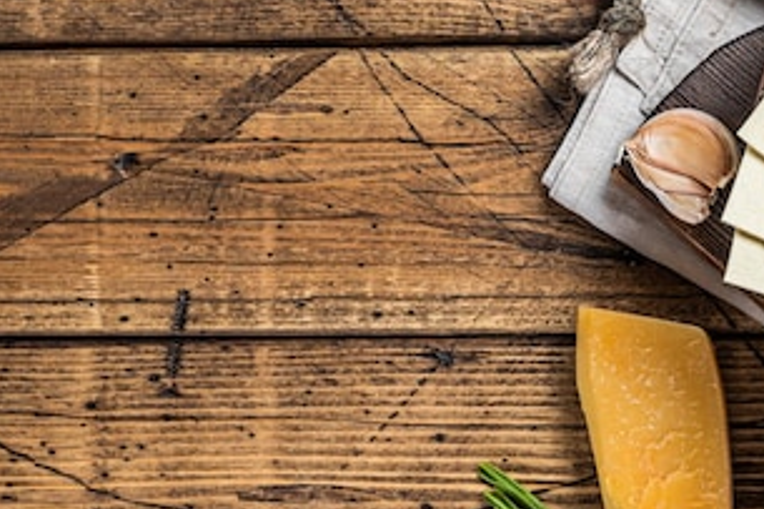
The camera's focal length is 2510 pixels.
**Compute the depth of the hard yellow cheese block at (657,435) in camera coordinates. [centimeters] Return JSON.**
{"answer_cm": 79.2}

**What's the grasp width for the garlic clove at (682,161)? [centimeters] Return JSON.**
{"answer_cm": 3.0}

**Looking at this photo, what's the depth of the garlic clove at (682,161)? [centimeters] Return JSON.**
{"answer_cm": 75.3}

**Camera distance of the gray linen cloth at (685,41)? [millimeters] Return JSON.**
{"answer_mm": 798}

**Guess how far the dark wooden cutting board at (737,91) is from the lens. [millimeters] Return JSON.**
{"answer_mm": 762}

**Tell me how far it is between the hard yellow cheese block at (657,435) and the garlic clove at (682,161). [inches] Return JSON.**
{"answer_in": 3.7}

